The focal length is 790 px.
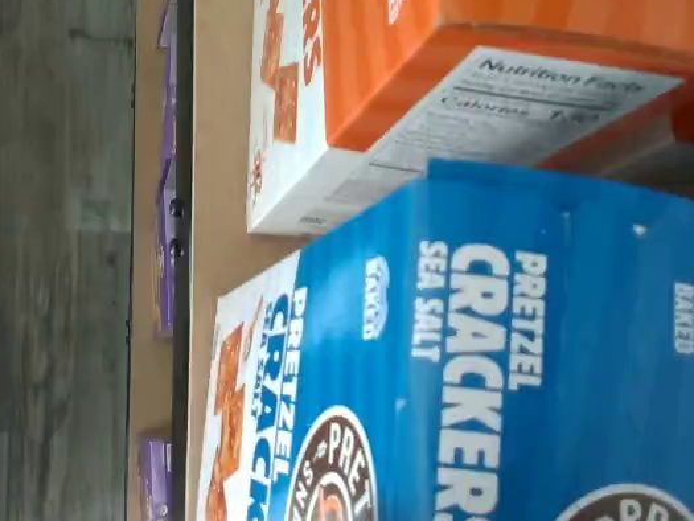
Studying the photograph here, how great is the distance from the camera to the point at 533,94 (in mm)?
182

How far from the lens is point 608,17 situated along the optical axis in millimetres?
159

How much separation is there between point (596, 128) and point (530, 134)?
0.053 ft

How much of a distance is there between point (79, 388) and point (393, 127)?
2.840 feet

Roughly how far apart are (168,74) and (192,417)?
1.879 feet

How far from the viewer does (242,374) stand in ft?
0.841

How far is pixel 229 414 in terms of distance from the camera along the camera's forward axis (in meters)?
0.269

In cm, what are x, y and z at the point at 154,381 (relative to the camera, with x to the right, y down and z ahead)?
(-22.6, 14.2, 93.3)

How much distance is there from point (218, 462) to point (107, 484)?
76.2 cm

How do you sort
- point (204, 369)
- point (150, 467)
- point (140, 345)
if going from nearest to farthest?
point (204, 369) < point (150, 467) < point (140, 345)

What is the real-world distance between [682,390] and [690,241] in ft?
0.093

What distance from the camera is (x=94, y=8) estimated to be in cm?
106.6

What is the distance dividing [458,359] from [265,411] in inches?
3.94

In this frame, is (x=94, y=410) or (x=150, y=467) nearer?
(x=150, y=467)

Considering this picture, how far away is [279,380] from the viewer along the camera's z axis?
0.692 ft

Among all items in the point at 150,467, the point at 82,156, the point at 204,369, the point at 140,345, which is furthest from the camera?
the point at 82,156

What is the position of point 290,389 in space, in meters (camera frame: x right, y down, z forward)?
(-0.014, 0.033, 0.201)

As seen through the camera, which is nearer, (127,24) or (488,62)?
(488,62)

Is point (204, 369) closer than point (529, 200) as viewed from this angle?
No

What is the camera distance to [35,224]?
0.997 m

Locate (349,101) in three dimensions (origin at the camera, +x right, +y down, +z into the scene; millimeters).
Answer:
(1, -41, 205)

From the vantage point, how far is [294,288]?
0.696 feet

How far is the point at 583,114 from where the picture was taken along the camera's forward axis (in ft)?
0.632
